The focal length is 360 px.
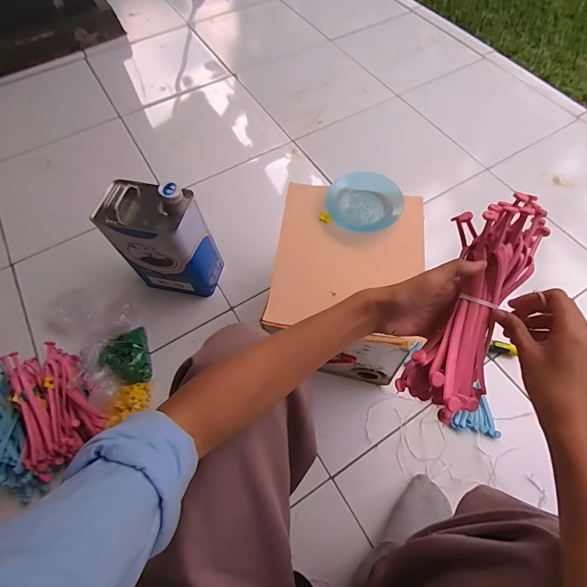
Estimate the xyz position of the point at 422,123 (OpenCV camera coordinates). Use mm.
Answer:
(410, -537, 1101)

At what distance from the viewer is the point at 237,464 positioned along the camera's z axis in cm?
36.9

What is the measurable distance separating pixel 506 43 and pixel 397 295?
1.891 metres

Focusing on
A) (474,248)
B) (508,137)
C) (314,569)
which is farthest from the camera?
(508,137)

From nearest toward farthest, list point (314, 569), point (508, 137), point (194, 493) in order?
point (194, 493)
point (314, 569)
point (508, 137)

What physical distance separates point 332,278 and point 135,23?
54.72 inches

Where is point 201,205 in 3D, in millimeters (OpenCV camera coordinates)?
(-236, -230, 948)

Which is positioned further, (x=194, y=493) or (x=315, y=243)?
(x=315, y=243)

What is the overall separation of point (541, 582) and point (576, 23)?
2.262 meters

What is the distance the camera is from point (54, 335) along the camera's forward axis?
774 mm

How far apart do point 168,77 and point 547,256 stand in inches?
62.18

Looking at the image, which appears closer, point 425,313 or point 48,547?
point 48,547

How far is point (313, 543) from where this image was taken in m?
0.607

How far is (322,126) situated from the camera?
1.059 m

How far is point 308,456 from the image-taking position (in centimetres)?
44.7

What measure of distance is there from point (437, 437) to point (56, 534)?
2.033 feet

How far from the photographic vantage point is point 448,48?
3.946ft

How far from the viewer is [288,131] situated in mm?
1041

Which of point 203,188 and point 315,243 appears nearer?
point 315,243

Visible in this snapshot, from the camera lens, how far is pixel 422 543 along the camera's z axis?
1.165 ft

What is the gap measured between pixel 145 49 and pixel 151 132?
0.471m

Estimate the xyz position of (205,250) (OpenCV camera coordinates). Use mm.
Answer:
(-177, -90, 747)

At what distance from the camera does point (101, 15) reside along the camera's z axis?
1269 millimetres
